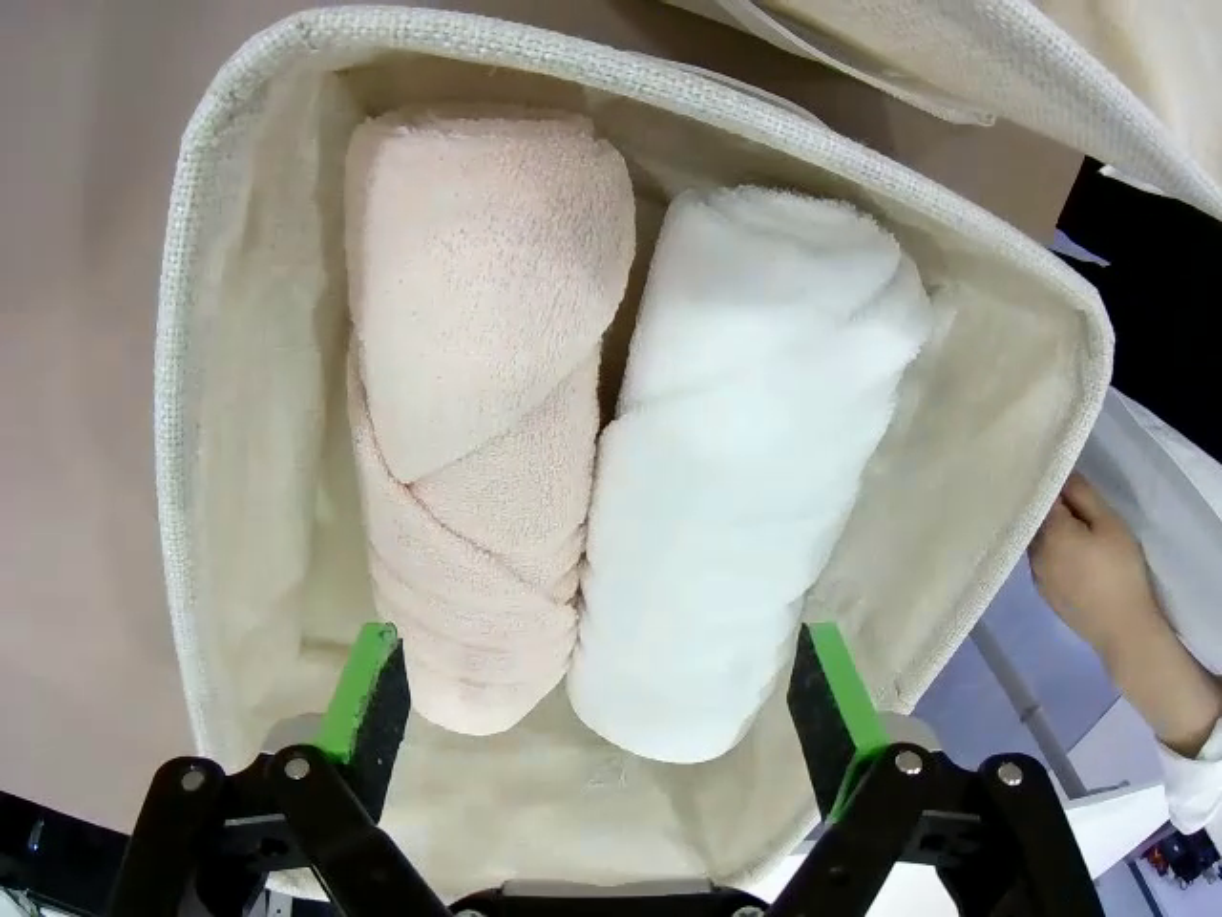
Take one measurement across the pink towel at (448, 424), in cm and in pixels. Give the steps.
True size ≈ 6.8 cm
Edges: (352, 425), (598, 423)
Size in the image = √((598 − 352)² + (425 − 423)²) = 246 px
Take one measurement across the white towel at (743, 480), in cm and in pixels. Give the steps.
True size ≈ 7.0 cm
Edges: (603, 439), (848, 511)
Size in the image = √((848 − 603)² + (511 − 439)²) = 255 px
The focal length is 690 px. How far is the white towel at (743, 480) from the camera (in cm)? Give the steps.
Distance from the camera = focal length × true size ÷ size in the image = 690 × 7.0 ÷ 255 = 18.9 cm
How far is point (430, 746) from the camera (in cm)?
28.5
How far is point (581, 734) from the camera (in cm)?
30.9
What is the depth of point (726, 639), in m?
0.203
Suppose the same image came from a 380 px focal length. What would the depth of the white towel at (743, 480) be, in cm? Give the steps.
Distance from the camera = focal length × true size ÷ size in the image = 380 × 7.0 ÷ 255 = 10.4 cm
